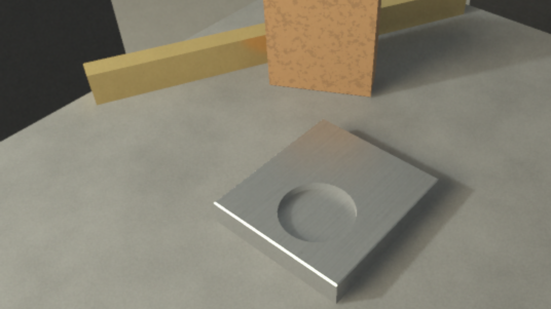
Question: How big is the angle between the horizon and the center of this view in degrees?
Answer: 43

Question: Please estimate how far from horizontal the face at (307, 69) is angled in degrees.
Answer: 90

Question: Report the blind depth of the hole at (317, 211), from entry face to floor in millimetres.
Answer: 4

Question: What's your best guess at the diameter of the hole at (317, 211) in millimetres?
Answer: 33

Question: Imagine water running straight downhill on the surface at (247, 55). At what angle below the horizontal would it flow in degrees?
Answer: 90

